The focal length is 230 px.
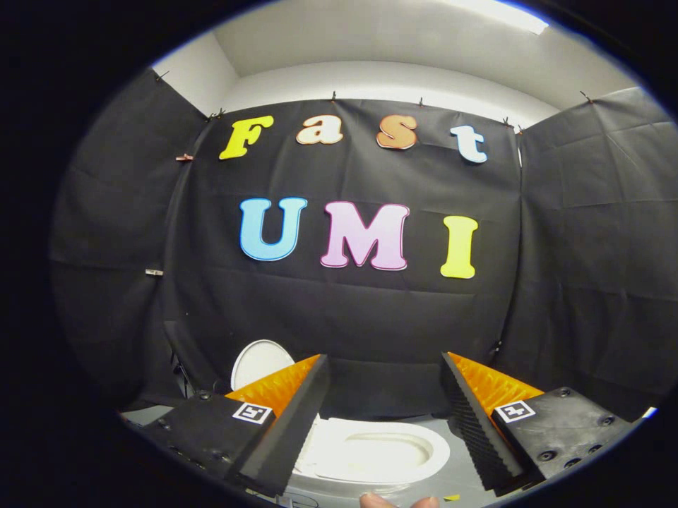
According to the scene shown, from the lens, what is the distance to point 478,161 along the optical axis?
3.020ft

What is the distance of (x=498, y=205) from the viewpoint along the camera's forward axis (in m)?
0.898

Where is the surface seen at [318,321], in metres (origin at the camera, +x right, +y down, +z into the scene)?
(-0.102, 0.339, 0.970)

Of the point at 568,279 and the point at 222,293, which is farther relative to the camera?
the point at 222,293

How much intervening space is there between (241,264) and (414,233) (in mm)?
815

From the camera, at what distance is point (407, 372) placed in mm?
907

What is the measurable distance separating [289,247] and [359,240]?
312 millimetres

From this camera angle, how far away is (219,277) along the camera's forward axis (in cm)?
103.0

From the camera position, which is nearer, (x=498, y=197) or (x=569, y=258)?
(x=569, y=258)

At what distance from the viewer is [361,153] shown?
98.9cm

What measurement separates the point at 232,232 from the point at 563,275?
1.545 m

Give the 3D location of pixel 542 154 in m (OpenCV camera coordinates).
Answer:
(1.034, -0.649, 0.722)

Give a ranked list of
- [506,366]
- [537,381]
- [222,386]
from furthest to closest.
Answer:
[222,386] > [506,366] > [537,381]

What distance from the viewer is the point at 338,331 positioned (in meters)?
0.956

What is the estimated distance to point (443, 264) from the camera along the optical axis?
911 mm

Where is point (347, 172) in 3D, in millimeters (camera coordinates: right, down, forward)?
(23, -430, 991)

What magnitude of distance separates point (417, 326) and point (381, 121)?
1.188 metres

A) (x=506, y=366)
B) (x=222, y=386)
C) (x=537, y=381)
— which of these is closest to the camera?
(x=537, y=381)

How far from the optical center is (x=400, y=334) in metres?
0.918

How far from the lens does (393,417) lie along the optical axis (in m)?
0.915

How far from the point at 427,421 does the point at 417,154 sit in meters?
1.710

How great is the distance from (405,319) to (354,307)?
0.230 metres
